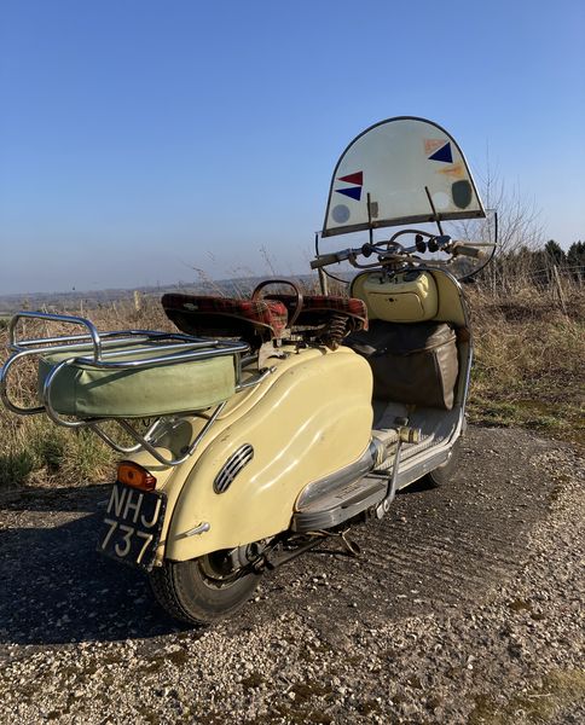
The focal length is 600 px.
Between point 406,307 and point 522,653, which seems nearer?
point 522,653

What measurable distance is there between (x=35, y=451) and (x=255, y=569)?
8.33ft

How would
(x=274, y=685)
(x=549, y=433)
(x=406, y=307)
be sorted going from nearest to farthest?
1. (x=274, y=685)
2. (x=406, y=307)
3. (x=549, y=433)

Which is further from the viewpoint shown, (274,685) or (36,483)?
(36,483)

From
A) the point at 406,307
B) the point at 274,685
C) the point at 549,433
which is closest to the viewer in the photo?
the point at 274,685

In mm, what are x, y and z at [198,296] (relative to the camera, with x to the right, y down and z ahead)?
(-371, -261, 2371)

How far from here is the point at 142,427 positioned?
4555mm

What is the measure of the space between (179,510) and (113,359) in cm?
57

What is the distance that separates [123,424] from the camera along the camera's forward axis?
6.62ft

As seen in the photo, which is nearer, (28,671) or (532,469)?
(28,671)

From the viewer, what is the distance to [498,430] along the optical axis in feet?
16.2

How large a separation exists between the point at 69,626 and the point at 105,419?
104 centimetres

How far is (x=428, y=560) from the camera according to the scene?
2820 millimetres

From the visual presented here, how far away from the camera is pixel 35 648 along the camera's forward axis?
7.47ft

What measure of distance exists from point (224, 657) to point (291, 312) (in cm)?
146

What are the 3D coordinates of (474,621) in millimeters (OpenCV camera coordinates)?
(709, 1011, 2336)

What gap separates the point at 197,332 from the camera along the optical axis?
255 cm

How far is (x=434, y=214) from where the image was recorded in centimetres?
379

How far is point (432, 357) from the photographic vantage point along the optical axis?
362cm

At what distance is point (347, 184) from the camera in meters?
4.05

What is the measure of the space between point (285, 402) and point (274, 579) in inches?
33.5

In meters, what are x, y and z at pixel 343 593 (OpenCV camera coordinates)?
(0.22, 0.98, 2.54)

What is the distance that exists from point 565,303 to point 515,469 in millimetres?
5952
